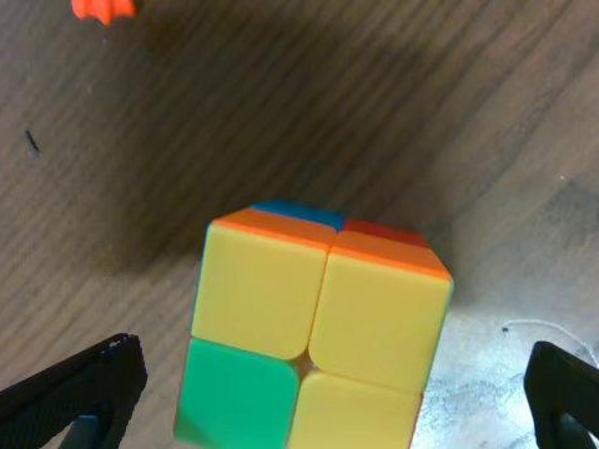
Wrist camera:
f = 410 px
What is the multicoloured plastic cube near (326, 286)'s position relative to the fingertips, in the tool frame? Give it in centimeters.
=> 0.0 centimeters left, 2.7 centimeters up, 0.5 centimeters back
